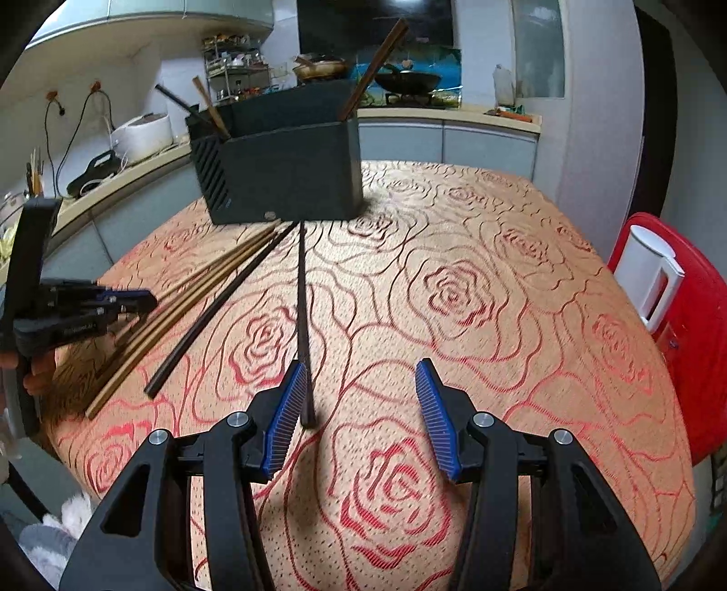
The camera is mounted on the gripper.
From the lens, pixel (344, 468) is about 11.4 centimeters away.
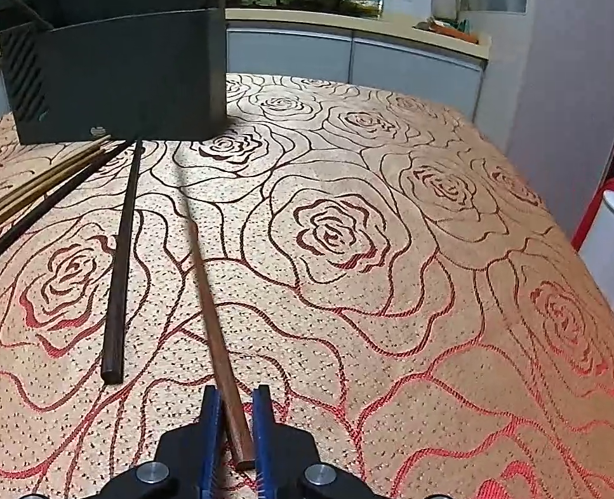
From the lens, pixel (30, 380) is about 11.4 centimeters away.
